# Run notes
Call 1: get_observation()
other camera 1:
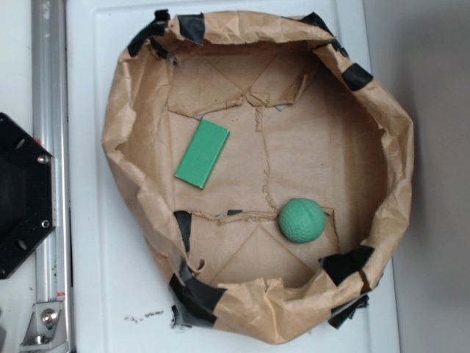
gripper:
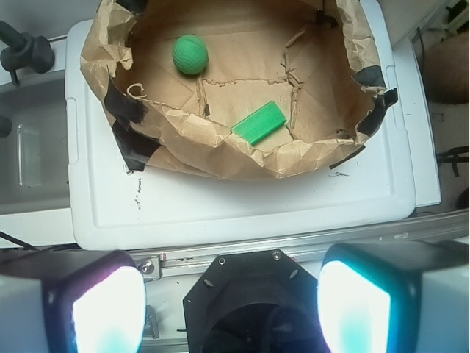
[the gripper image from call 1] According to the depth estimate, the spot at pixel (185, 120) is 17.4 centimetres from the camera.
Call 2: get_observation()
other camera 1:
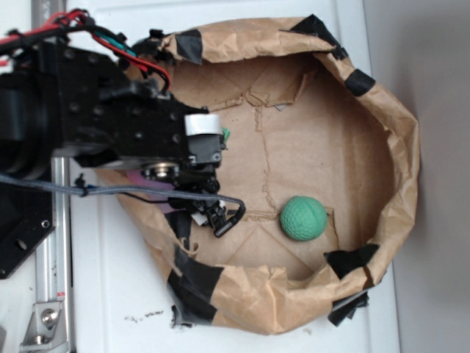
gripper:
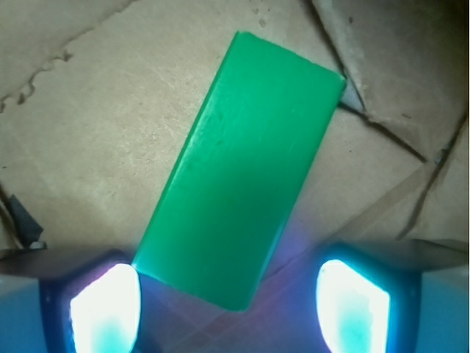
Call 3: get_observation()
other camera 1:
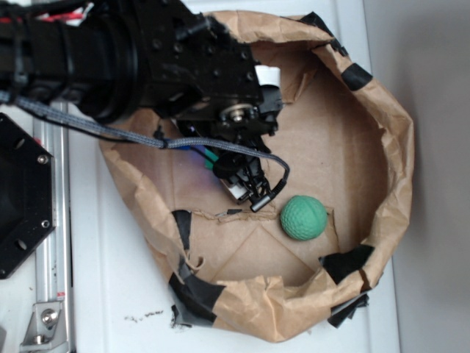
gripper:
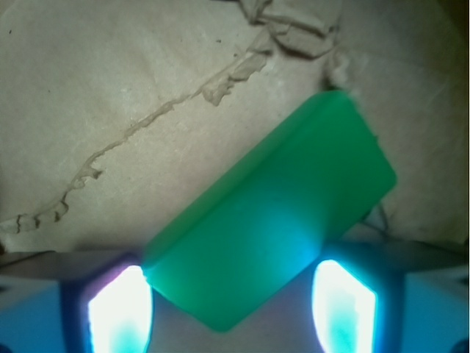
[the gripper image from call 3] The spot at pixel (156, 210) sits 8.9 centimetres from the camera.
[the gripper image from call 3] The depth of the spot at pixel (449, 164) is 8.3 centimetres.
